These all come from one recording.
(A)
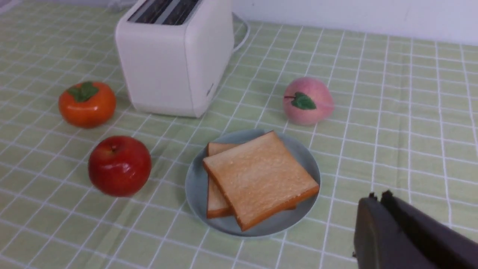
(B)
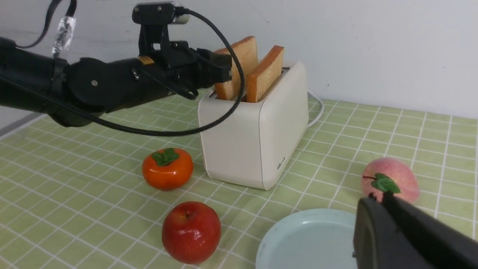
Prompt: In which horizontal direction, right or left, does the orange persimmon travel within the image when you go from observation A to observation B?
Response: Right.

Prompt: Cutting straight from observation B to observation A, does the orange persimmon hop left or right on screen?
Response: Left.

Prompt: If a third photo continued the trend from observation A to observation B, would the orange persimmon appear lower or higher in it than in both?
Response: Lower.

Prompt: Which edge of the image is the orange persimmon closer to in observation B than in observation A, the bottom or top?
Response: Bottom.

